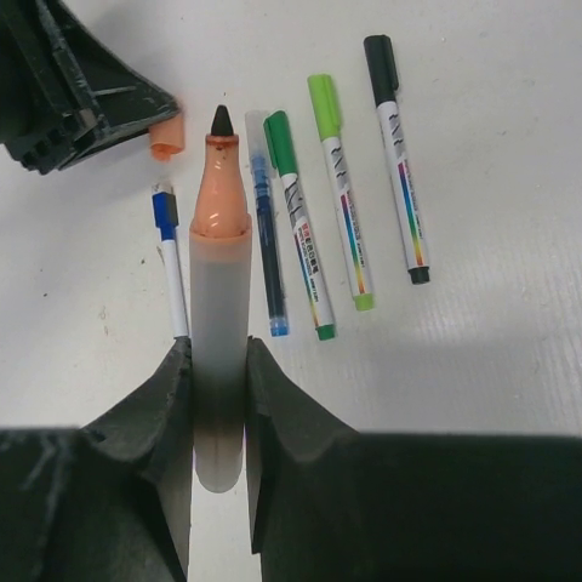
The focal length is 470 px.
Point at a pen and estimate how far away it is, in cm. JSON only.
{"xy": [378, 51], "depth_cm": 25.5}
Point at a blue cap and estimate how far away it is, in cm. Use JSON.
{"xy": [166, 212], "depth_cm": 31.8}
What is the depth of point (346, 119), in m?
0.271
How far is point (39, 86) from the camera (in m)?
0.240
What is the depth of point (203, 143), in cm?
32.2
